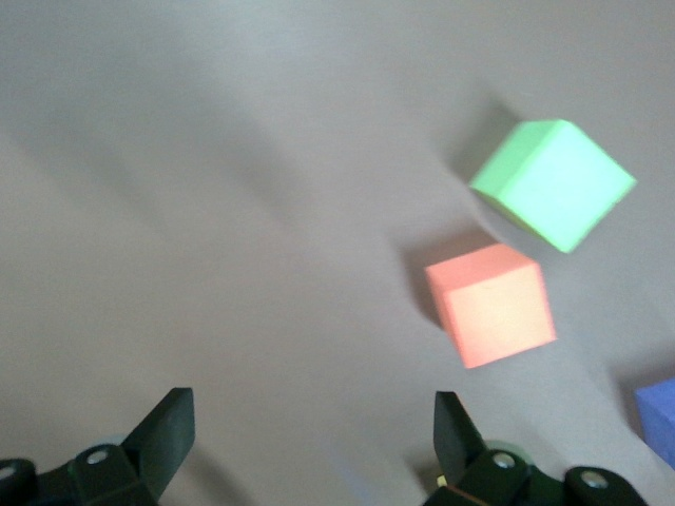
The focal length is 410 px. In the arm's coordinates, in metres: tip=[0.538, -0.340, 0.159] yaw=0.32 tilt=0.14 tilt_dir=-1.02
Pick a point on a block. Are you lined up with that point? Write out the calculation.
Block: at (550, 178)
Going straight down, the gripper lands at: (321, 290)
Error right in the image ~ 0.144 m
Error up in the image ~ 0.086 m
Image right, in the arm's axes = (cos(yaw), sin(yaw)) = (cos(0.32), sin(0.32)) = (0.949, 0.315)
Image up, in the arm's axes = (-sin(yaw), cos(yaw)) = (-0.315, 0.949)
Move = error right * image right + error up * image up = 0.144 * (0.949, 0.315) + 0.086 * (-0.315, 0.949) = (0.110, 0.127) m
Goal = tip + move = (0.538, -0.340) + (0.110, 0.127) = (0.648, -0.213) m
Distance to move = sqrt(0.110**2 + 0.127**2) = 0.168 m
Lined up (within 0.02 m)? 0.168 >= 0.02, so no
